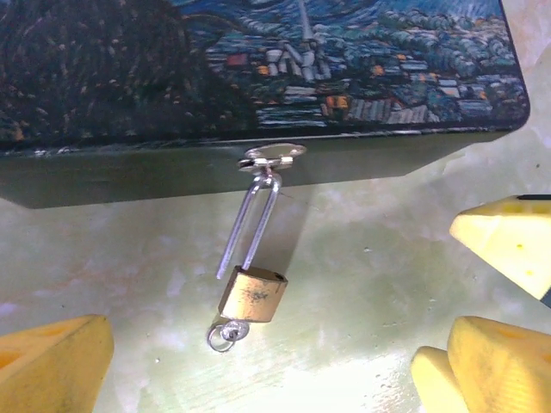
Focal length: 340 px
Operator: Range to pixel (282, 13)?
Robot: 131 millimeters.
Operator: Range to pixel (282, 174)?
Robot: 178 millimeters.
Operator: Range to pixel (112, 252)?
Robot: 178 millimeters.
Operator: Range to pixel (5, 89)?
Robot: 101 millimeters.
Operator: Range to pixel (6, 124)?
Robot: 99 millimeters.
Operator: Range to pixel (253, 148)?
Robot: 121 millimeters.
